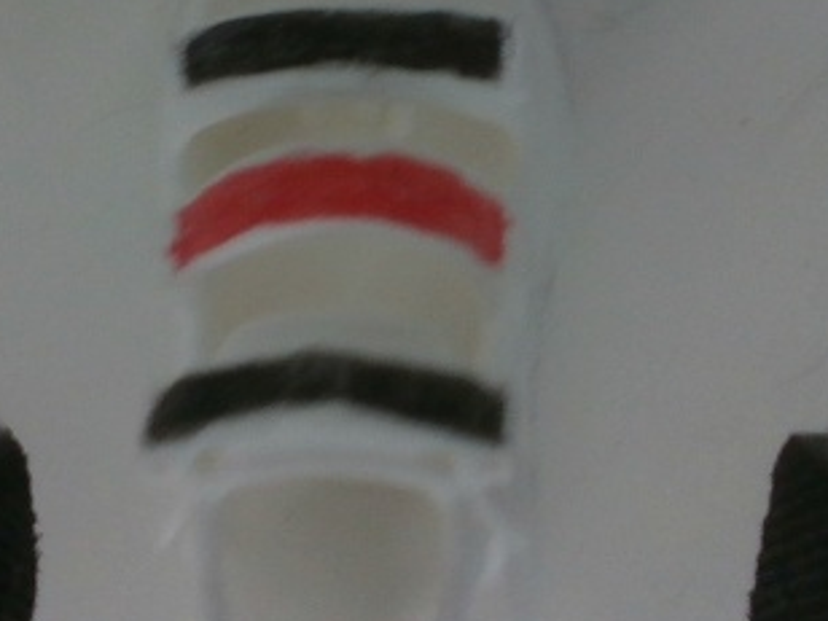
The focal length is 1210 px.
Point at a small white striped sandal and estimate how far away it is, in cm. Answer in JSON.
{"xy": [364, 106], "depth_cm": 15.6}
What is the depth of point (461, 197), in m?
0.15
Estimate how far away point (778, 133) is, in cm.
16.9
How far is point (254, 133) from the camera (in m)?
0.16
